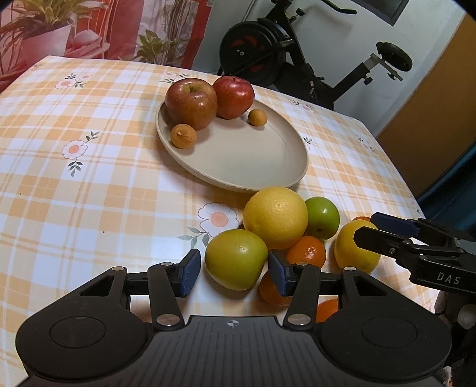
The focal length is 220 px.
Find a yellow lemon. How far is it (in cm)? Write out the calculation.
Position in the image: (275, 212)
Edge pixels: (253, 195), (300, 236)
Span in pixels = √((300 - 253)² + (236 - 195)²) = 62 px
True span ≈ 5.4 cm
Distance from the camera = focal length × true span / span in pixels = 220 × 5.4 / 62 = 19.2 cm
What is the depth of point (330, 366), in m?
0.039
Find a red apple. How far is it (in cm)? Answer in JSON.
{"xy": [190, 98], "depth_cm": 22.0}
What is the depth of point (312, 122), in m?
0.412
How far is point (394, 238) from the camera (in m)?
0.145
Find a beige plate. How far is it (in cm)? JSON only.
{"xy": [233, 155], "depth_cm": 26.4}
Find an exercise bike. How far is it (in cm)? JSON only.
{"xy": [253, 48], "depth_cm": 110.8}
